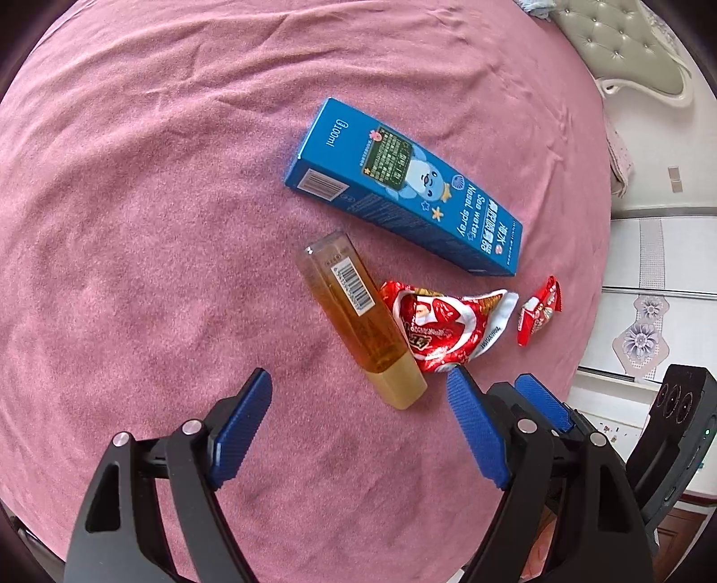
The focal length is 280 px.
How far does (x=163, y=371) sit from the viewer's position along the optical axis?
0.13 m

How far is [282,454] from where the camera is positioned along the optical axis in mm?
161

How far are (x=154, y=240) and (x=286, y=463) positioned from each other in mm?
167

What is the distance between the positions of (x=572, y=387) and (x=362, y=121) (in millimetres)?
1790

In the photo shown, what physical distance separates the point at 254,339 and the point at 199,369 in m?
0.04

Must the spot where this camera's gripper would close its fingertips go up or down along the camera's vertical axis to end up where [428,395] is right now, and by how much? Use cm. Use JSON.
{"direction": "down", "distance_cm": 4.3}

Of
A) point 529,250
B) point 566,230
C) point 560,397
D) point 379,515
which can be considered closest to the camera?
point 379,515

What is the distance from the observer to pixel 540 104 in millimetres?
304

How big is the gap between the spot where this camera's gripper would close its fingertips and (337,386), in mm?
56

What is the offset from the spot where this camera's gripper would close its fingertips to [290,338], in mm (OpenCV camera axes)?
(-42, -11, 34)

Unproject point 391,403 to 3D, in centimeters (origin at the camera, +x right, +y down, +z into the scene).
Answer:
(2.2, 7.0, 17.7)

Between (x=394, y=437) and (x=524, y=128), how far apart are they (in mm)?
394

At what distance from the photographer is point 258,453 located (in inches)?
6.09

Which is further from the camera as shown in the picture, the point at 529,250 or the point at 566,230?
the point at 566,230

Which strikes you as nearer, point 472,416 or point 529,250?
point 472,416

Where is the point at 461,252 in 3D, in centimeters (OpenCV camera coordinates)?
(7.2, -3.3, 18.3)

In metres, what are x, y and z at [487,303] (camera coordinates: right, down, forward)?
(0.087, 0.002, 0.174)

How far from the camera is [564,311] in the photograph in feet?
1.04

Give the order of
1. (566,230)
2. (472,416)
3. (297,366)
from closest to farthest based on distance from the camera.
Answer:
(472,416)
(297,366)
(566,230)

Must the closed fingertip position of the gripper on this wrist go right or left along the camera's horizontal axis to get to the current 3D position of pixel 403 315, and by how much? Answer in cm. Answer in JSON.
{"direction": "right", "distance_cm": 3.0}

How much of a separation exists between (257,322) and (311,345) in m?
0.04

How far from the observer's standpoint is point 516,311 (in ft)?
0.84

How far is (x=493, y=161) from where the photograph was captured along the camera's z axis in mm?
235

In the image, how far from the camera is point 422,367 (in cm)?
18.9

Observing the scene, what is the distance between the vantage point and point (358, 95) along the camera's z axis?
175mm

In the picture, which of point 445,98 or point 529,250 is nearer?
point 445,98

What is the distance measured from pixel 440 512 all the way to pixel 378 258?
11.30 inches
